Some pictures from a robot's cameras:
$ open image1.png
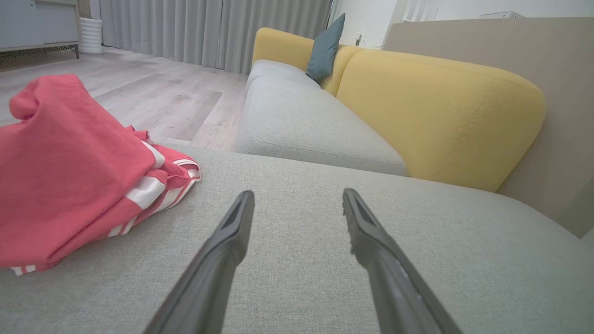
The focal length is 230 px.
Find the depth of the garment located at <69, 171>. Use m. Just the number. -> 0.181
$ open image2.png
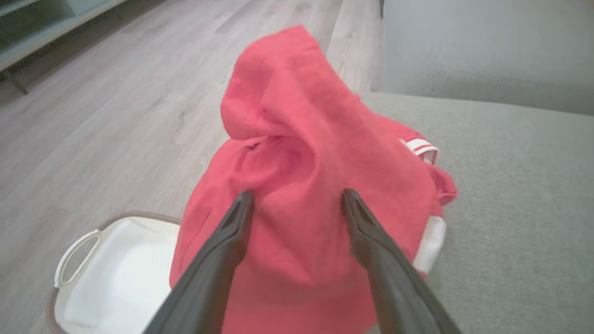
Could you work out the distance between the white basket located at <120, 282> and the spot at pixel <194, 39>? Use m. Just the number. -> 1.423
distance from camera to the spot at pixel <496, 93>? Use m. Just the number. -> 0.401
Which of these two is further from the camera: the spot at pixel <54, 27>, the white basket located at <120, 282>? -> spot at pixel <54, 27>
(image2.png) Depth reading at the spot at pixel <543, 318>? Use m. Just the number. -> 0.140
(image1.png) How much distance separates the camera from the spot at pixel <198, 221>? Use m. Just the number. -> 0.275
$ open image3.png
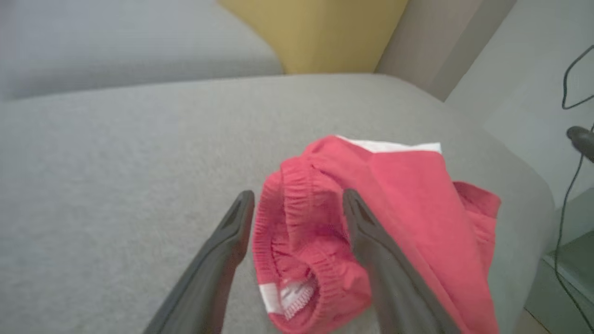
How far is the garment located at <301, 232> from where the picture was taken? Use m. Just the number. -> 0.138
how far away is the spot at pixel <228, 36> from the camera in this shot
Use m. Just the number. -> 0.565
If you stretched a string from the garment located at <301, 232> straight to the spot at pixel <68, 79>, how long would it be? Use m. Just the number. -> 0.486
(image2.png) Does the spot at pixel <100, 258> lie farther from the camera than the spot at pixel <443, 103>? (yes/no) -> Yes.
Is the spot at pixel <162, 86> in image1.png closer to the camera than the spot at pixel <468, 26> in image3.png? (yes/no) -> No.
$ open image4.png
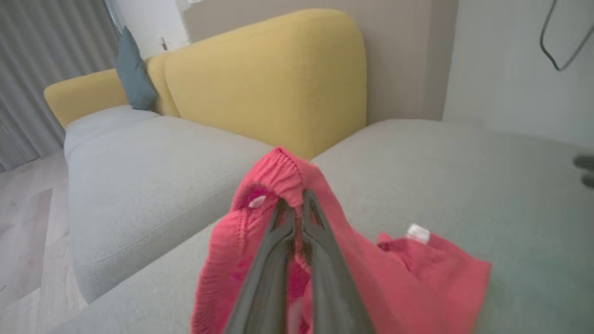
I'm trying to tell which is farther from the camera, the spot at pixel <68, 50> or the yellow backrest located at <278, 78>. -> spot at pixel <68, 50>
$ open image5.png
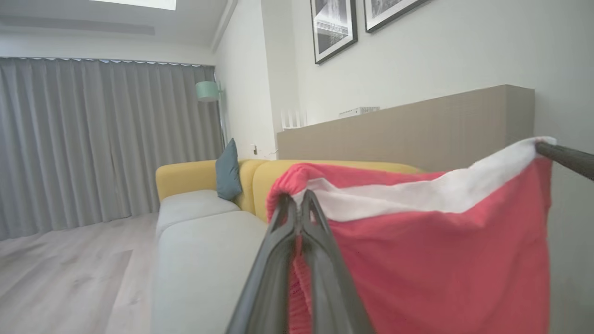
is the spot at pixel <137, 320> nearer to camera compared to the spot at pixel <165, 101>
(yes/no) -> Yes.
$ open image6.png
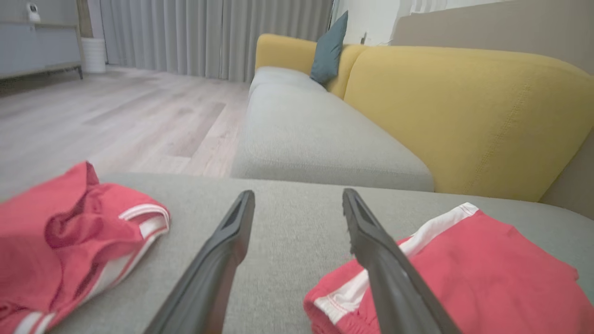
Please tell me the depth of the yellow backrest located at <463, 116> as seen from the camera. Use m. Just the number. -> 0.617
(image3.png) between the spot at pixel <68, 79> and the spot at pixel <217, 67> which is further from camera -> spot at pixel <217, 67>
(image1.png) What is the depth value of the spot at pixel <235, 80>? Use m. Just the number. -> 2.950
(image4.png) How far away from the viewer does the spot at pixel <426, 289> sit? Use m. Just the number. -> 0.187
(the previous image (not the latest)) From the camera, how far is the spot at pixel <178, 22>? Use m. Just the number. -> 2.809
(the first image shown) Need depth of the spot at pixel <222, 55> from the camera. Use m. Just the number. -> 3.358
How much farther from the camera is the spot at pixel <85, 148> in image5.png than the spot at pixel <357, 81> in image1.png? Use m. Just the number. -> 1.460
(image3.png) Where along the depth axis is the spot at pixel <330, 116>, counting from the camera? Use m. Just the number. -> 0.349
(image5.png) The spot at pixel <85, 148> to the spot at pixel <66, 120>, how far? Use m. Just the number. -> 0.382
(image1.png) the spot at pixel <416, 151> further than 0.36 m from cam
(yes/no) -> Yes.
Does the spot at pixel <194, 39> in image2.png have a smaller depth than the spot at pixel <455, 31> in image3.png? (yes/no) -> No.
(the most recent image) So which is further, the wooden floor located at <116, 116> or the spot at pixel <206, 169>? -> wooden floor located at <116, 116>
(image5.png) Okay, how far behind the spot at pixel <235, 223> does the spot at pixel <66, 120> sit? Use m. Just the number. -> 1.399
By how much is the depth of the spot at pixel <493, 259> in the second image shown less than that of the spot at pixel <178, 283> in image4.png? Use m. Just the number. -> 0.122
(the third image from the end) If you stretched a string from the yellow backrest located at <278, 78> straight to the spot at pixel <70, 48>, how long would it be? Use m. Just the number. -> 3.358
